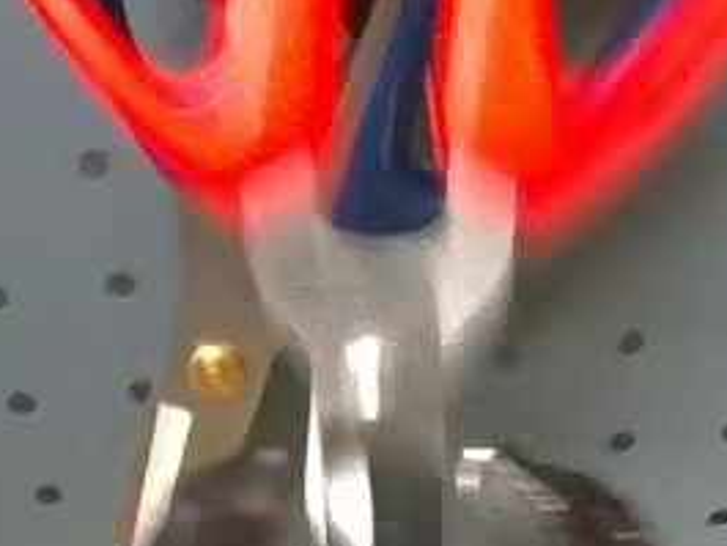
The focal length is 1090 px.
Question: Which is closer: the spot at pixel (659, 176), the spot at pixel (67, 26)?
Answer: Going with the spot at pixel (67, 26).

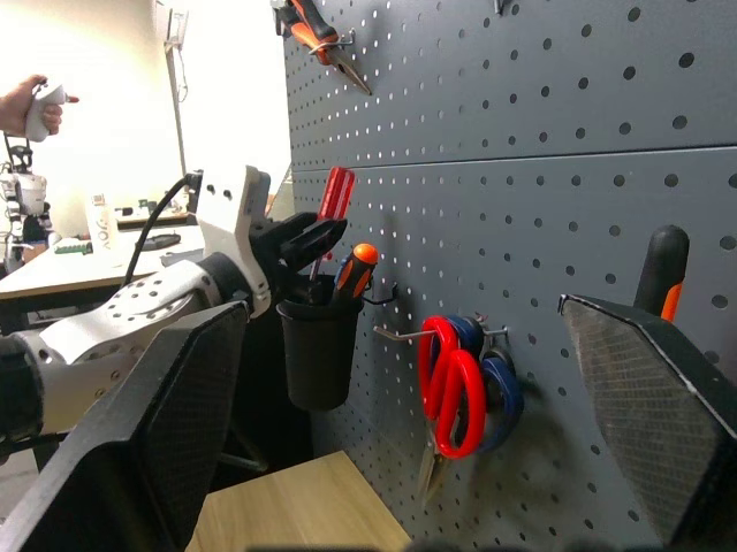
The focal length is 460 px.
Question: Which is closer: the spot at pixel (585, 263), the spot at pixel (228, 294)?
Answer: Going with the spot at pixel (585, 263).

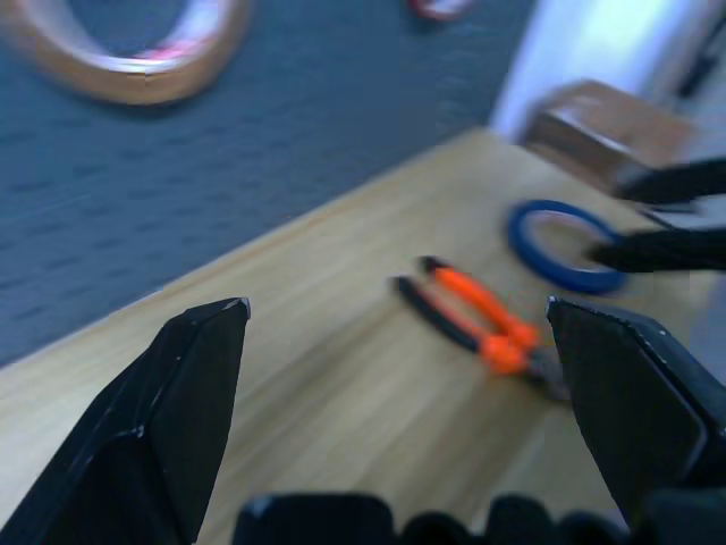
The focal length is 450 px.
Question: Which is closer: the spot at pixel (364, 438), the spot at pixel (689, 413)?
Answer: Going with the spot at pixel (689, 413).

